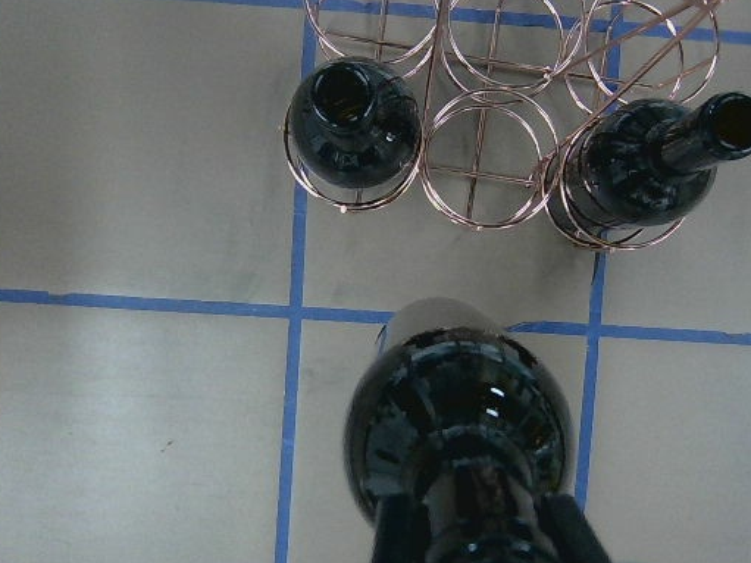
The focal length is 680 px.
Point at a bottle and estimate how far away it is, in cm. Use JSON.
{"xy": [354, 109], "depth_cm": 27.4}
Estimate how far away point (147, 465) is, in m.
0.534
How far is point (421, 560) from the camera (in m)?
0.126
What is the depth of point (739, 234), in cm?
54.3
